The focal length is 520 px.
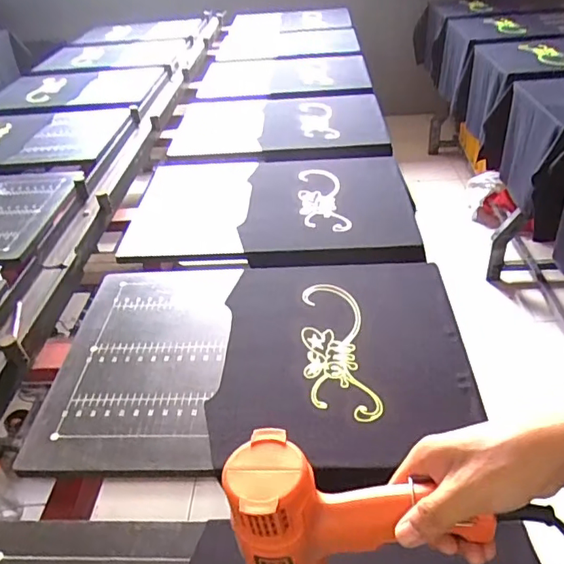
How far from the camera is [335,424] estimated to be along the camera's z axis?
0.67 metres

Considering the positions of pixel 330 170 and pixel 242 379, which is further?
pixel 330 170

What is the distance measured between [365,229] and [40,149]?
3.493 ft

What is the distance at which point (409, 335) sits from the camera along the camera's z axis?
0.80m

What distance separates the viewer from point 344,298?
0.87 metres

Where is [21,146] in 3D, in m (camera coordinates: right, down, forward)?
(-0.839, -0.438, 1.672)

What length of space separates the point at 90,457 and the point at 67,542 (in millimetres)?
112

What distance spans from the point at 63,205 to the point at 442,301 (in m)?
0.92

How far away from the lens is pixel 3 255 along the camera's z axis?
108.7 cm

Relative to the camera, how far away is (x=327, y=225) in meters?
1.09

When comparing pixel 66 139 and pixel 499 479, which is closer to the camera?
pixel 499 479

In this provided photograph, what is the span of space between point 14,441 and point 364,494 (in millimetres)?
1686

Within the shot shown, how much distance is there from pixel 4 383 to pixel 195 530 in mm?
380

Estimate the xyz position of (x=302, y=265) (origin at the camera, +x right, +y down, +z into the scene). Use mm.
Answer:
(38, -31, 957)

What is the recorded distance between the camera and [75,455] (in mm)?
667

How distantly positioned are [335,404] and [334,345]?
11.2 cm

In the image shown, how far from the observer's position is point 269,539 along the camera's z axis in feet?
1.18

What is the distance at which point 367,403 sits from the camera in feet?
2.29

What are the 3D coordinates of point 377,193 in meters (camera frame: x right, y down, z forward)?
(0.228, -0.209, 1.231)

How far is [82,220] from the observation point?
1.21 meters

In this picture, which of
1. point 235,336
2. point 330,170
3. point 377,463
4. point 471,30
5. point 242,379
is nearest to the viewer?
point 377,463

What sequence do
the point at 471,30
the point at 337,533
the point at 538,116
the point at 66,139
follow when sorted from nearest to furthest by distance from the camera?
1. the point at 337,533
2. the point at 538,116
3. the point at 66,139
4. the point at 471,30

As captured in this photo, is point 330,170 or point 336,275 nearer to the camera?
point 336,275
